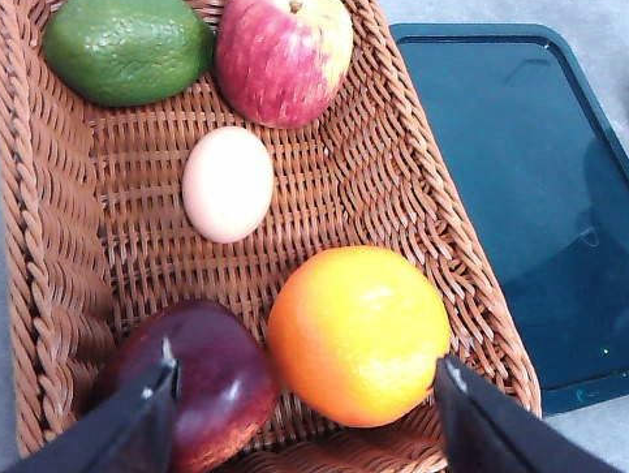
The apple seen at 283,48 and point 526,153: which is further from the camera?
point 526,153
